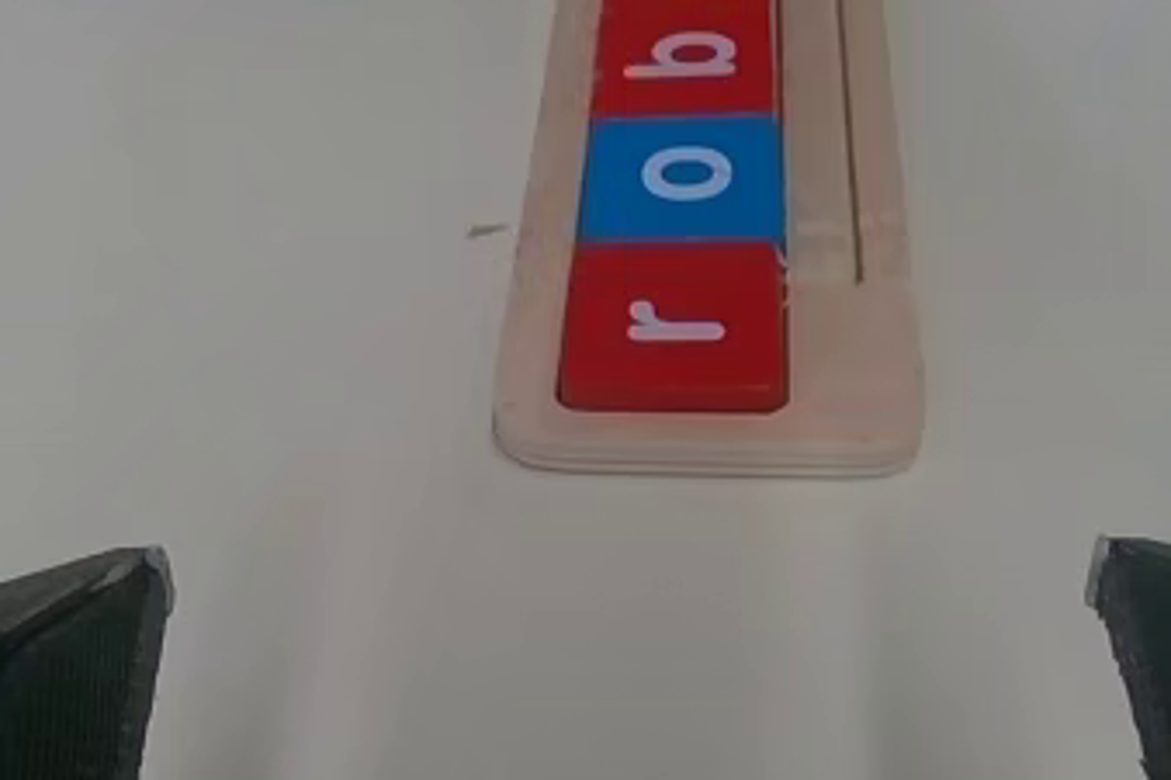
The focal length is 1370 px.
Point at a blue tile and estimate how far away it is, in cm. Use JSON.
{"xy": [670, 178], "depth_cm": 21.3}
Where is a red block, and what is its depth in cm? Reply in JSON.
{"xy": [677, 327], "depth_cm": 19.2}
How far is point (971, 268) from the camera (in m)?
0.204
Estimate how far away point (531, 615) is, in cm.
17.4
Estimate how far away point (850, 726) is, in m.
0.158
